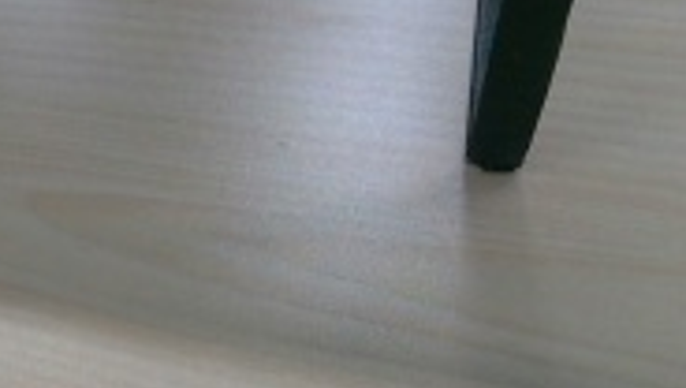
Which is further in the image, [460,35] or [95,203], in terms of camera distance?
[460,35]

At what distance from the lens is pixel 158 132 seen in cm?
26.9

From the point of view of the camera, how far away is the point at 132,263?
0.223 m

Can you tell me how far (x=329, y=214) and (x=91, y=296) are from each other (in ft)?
0.244

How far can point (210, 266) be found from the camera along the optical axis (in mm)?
224

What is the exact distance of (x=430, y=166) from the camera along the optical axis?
265mm

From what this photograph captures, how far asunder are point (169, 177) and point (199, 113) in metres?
0.034

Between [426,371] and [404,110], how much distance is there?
11.0 centimetres

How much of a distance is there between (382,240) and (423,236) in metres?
0.012

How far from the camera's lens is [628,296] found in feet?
0.747

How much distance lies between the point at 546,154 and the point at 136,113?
0.136 meters

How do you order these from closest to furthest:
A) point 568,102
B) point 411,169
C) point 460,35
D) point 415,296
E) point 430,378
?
1. point 430,378
2. point 415,296
3. point 411,169
4. point 568,102
5. point 460,35

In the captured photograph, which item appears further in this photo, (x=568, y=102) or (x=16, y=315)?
(x=568, y=102)

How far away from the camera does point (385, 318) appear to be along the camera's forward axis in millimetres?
215

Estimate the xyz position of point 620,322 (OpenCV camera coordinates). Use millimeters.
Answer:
(71, 34, 220)

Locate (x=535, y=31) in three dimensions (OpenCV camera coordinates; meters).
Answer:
(0.050, -0.043, 0.232)

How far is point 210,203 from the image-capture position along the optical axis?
245 millimetres

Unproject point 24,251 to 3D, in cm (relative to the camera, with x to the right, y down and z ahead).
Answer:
(-9.2, 1.6, 22.3)

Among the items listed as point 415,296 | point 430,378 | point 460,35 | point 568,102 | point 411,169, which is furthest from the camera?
point 460,35

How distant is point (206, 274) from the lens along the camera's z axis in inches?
8.75

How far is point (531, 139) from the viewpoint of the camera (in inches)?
10.06

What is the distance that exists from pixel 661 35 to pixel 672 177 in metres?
0.087

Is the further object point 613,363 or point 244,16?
point 244,16
